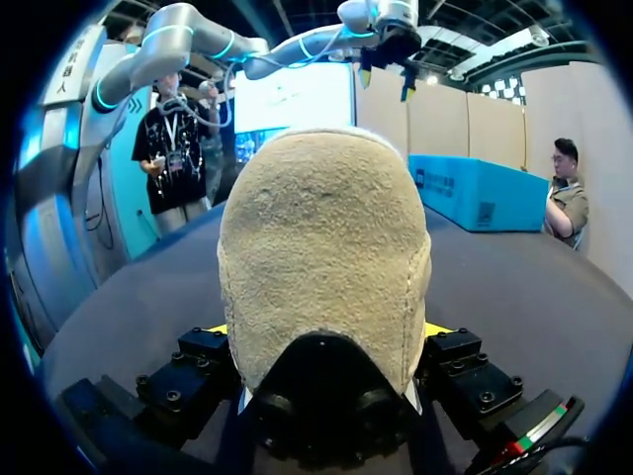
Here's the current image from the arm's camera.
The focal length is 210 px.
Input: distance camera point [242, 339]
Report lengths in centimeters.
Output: 5.9 cm
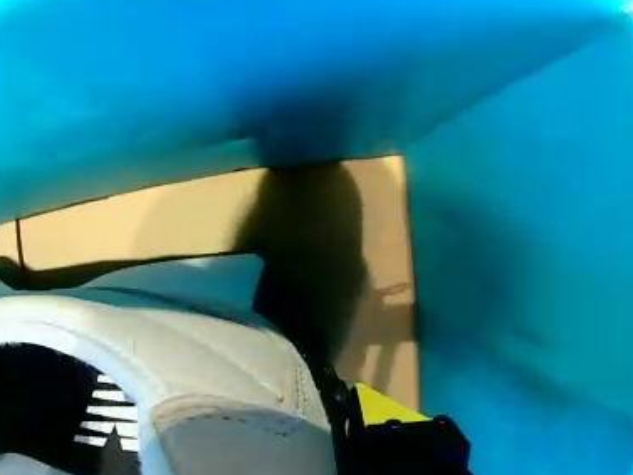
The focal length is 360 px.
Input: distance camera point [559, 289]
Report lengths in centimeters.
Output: 7.2 cm
